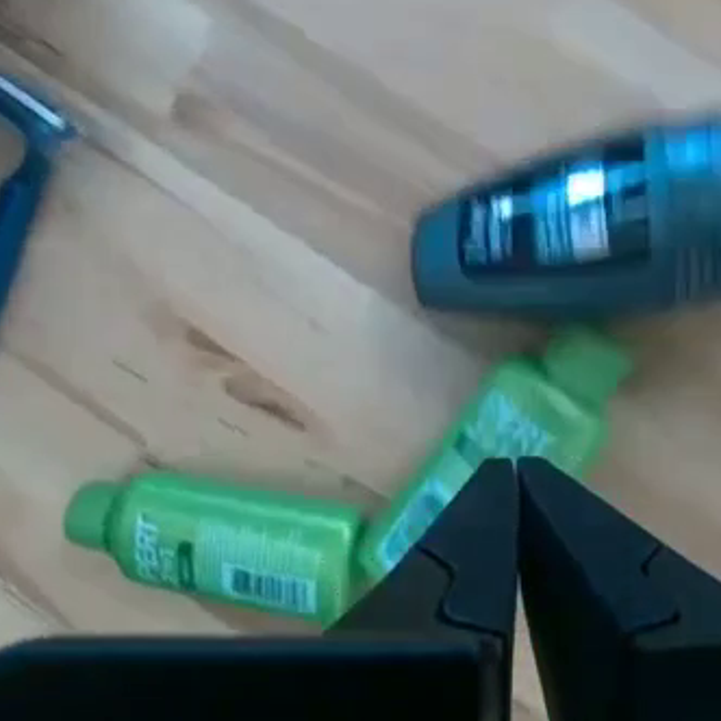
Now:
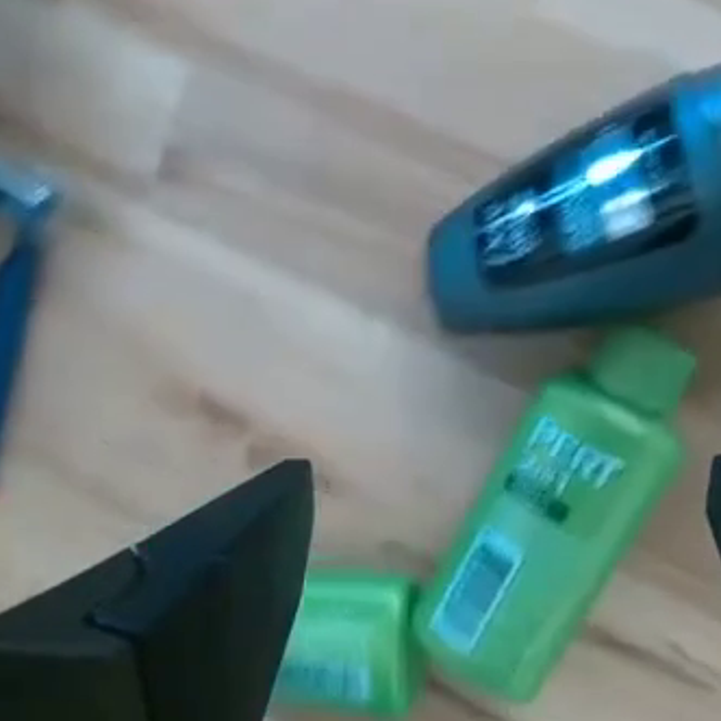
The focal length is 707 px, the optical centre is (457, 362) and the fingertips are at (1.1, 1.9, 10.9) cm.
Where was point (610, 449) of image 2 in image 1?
[548, 426]
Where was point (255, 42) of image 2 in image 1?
[279, 8]
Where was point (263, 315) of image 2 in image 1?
[257, 264]
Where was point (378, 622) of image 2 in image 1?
[330, 545]
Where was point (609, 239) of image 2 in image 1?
[574, 253]
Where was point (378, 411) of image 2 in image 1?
[353, 365]
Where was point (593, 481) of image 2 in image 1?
[530, 449]
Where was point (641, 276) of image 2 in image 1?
[597, 287]
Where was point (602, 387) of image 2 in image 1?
[549, 374]
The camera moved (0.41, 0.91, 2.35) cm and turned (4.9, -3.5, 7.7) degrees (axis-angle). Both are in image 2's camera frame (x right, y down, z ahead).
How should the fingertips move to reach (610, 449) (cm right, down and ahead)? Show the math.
In image 1: (548, 426)
Lens distortion: small
With the camera's turn undone = (548, 426) rotated by (-4.9, 3.5, -7.7) degrees = (606, 472)
Disparity in y = 472 - 449 = 23 px
Pixels from centre = 472 - 362 = 110 px
Depth = (focal length * move down - pixels from centre * move ahead) / disparity = (707 * 0.91 - 110 * 2.35) / 23 = (643.37 - 258.5) / 23 = 384.87 / 23 = 16.7 cm
Right of the camera = (x - centre x) * depth / focal length = (610 - 457) * 16.7 / 707 = 3.6 cm
Down from the camera = (y - centre y) * depth / focal length = (449 - 362) * 16.7 / 707 = 2.1 cm
Offset = (right, down, depth) - fingertips = (3.6, 2.1, 16.7) - (1.1, 1.9, 10.9) = (2.5, 0.2, 5.8) cm
Between the fingers? no
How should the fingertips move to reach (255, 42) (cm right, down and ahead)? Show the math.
In image 1: (279, 8)
Lens distortion: small
With the camera's turn undone = (279, 8) rotated by (-4.9, 3.5, -7.7) degrees = (290, 108)
Disparity in y = 108 - 42 = 66 px
Pixels from centre = 108 - 362 = -254 px
Depth = (focal length * move down - pixels from centre * move ahead) / disparity = (707 * 0.91 - (-254) * 2.35) / 66 = (643.37 - (-596.9)) / 66 = 1240.27 / 66 = 18.8 cm
Right of the camera = (x - centre x) * depth / focal length = (255 - 457) * 18.8 / 707 = -5.4 cm
Down from the camera = (y - centre y) * depth / focal length = (42 - 362) * 18.8 / 707 = -8.5 cm
Offset = (right, down, depth) - fingertips = (-5.4, -8.5, 18.8) - (1.1, 1.9, 10.9) = (-6.5, -10.4, 7.9) cm
Between the fingers? no
